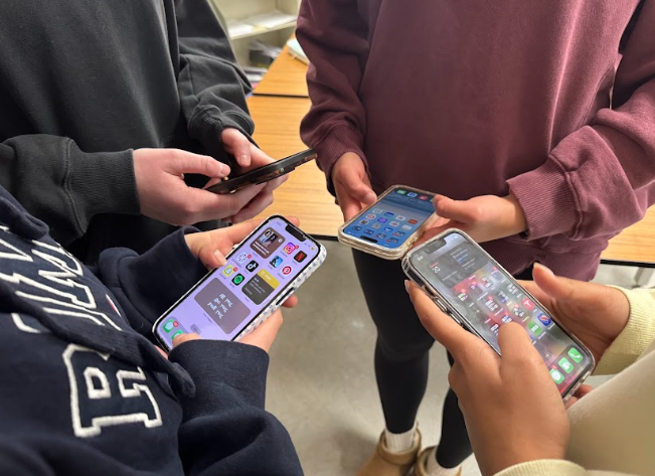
The vector from the clear phone case at <463, 321> to the surface at <482, 158> has a length of 4.6 inches.
From where the picture was taken, the smartphone at <493, 304> is about 14.3 inches away.
Of the surface at <239, 152> and the clear phone case at <463, 321>, the one with the larger depth is the surface at <239, 152>.
The surface at <86, 377> appears at a camera distance of 9.2 inches.
The distance separating the smartphone at <493, 304> and the surface at <86, 377> is roughly 9.7 inches.
The surface at <482, 158> has a depth from the camera of 15.3 inches.
The surface at <396, 198> sits 16.9 inches from the camera.
As the crow flies, the surface at <396, 198> to the surface at <239, 152> is 5.0 inches.
